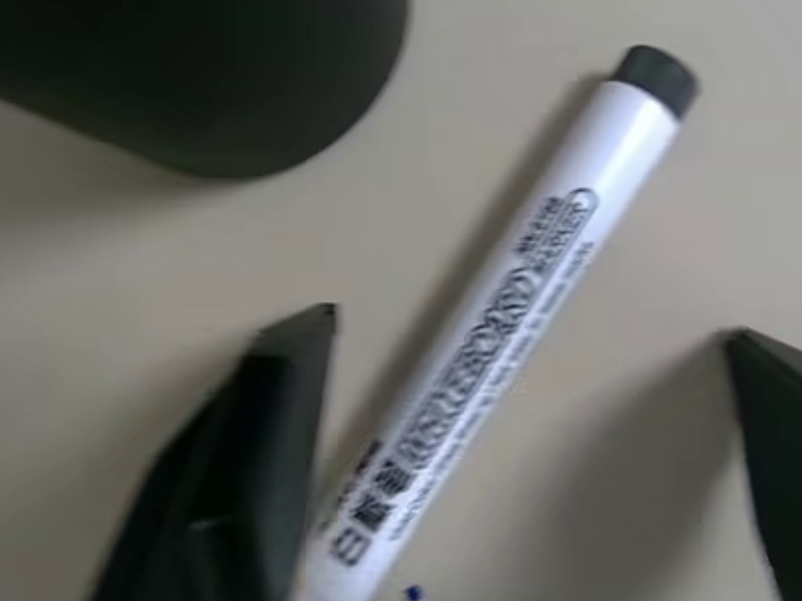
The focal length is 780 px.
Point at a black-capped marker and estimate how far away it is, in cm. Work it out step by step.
Pixel: (473, 339)
Endpoints: (433, 339), (507, 388)
Size in pixels = √((507 - 433)² + (388 - 339)²) = 89 px
True size ≈ 1.4 cm
Distance from the camera = focal length × true size / size in pixels = 780 × 1.4 / 89 = 12.3 cm
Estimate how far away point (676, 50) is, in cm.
13.9
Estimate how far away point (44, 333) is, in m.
0.14
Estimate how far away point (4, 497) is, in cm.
14.1
